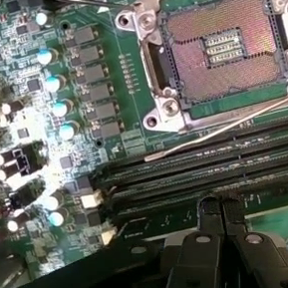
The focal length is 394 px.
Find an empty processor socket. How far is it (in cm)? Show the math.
Location: (222, 49)
Opposite edges: (157, 63), (278, 33)
Apparent size = √((278 - 157)² + (63 - 33)²) = 125 px
Real size ≈ 6.5 cm
Distance = focal length · real size / apparent size = 394 · 6.5 / 125 = 20.5 cm
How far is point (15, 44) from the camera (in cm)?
21.6
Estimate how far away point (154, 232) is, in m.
0.192
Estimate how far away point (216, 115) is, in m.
0.209
